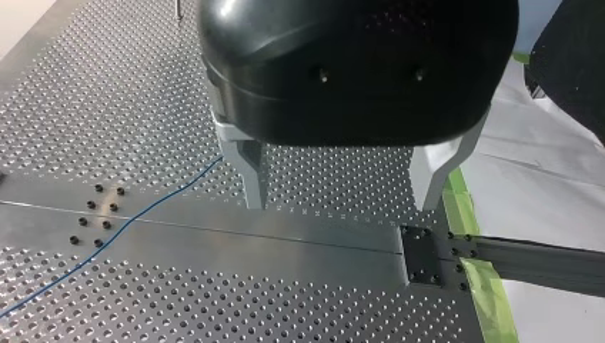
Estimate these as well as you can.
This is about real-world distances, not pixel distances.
Query: How far is the spot at (324, 192) away from the spot at (515, 257)? A rough figure will do. Write numbers in words.
Result: thirty-two centimetres
Query: Not the pixel distance, the real one: how far is the spot at (530, 323) from the spot at (100, 30)? A rough figure will do. Write numbers in words.
Result: ninety-three centimetres
Query: How much distance separates the camera from the spot at (530, 323)? A rough figure will do. Write numbers in words.
Result: sixty centimetres
Query: Is the spot at (555, 52) nearer to the camera than the spot at (100, 30), or the other way round?
Result: the spot at (100, 30)
Query: Please report the distance between the lens and the spot at (324, 192). A rough figure will do. Write numbers in words.
Result: sixty-nine centimetres
